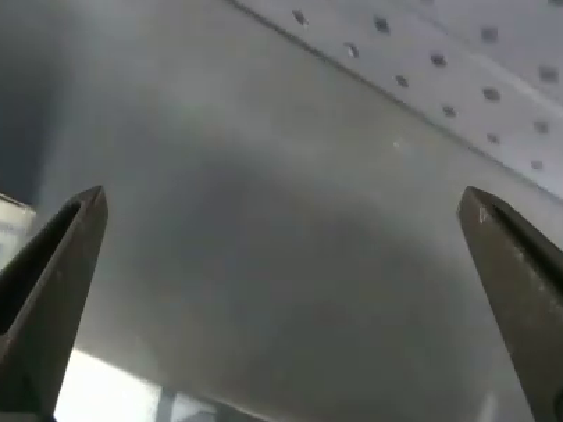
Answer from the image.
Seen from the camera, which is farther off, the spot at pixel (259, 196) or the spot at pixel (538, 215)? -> spot at pixel (538, 215)
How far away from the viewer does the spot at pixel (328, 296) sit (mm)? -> 217
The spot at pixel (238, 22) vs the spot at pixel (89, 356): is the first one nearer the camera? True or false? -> false
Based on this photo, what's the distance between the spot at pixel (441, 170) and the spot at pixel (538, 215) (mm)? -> 60
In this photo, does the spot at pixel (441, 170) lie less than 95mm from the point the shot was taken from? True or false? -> false
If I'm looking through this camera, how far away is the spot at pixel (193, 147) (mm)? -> 207
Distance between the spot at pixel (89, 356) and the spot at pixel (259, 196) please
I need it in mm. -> 101
